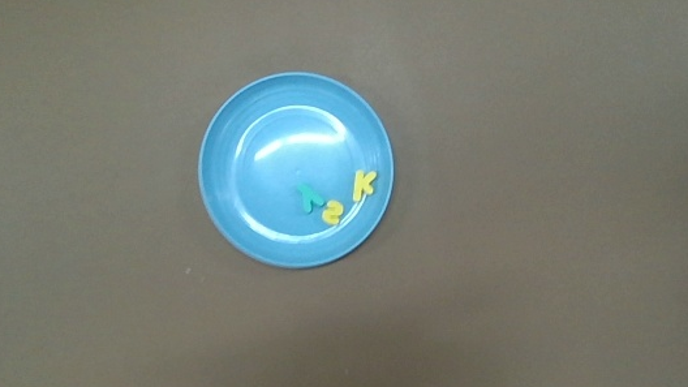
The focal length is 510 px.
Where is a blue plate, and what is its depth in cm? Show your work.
Location: (293, 146)
Edges: (198, 170), (392, 170)
Size in pixels = 392 - 198 = 194 px
Real size ≈ 19.8 cm
Depth = focal length · real size / size in pixels = 510 · 19.8 / 194 = 52.1 cm
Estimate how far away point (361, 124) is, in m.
0.528
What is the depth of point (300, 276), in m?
0.542
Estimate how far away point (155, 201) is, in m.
0.536
